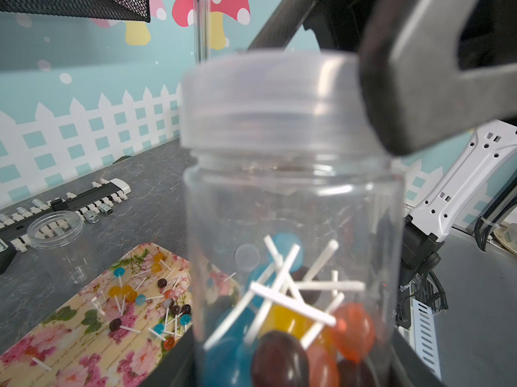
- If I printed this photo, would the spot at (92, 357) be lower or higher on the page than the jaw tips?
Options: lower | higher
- lower
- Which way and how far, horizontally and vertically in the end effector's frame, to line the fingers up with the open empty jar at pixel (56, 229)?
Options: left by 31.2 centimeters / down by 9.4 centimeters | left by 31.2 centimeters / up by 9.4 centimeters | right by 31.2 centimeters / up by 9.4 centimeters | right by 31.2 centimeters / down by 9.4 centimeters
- left by 31.2 centimeters / down by 9.4 centimeters
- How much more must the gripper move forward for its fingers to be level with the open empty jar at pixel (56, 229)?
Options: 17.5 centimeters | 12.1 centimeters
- 17.5 centimeters
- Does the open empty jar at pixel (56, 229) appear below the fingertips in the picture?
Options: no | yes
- no
